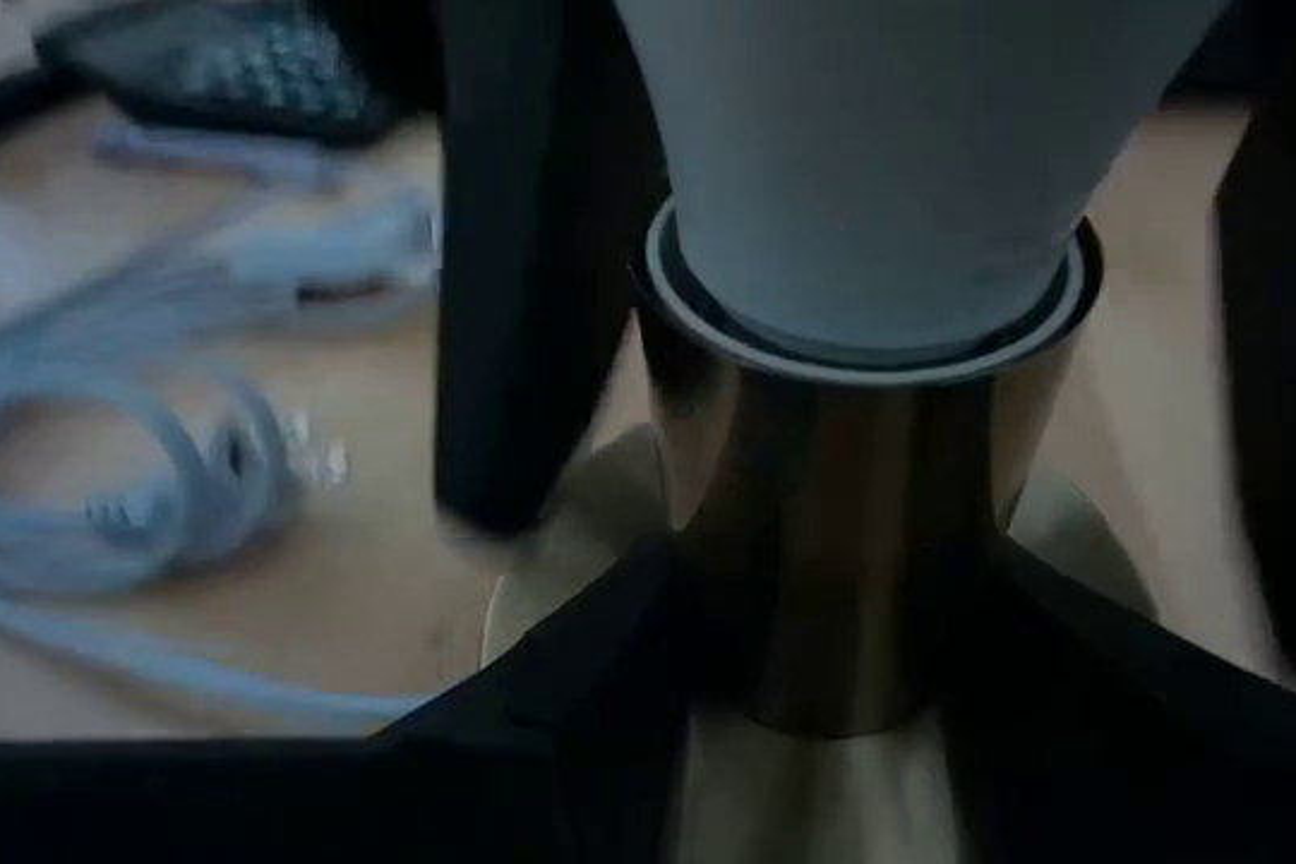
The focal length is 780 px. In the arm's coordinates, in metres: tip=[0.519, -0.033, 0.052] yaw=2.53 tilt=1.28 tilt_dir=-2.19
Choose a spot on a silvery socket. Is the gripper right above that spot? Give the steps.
Silvery socket: pixel (853, 553)
Spot straight below the gripper: (803, 735)
Gap right in the image ≈ -0.001 m
Gap up in the image ≈ -0.024 m (measured in the arm's xy plane; from this camera angle, the point appears above the landing spot)
Image right, in the arm's axes = (cos(yaw), sin(yaw)) = (cos(2.53), sin(2.53)) = (-0.819, 0.574)
Image up, in the arm's axes = (-sin(yaw), cos(yaw)) = (-0.574, -0.819)
Move = gap right · image right + gap up · image up = -0.001 · (-0.819, 0.574) + (-0.024) · (-0.574, -0.819) = (0.015, 0.019) m
Goal = tip + move = (0.519, -0.033) + (0.015, 0.019) = (0.534, -0.014) m
Length of the move = √(0.015² + 0.019²) = 0.024 m
Lined up (within 0.02 m)? 0.024 ≥ 0.02, so no
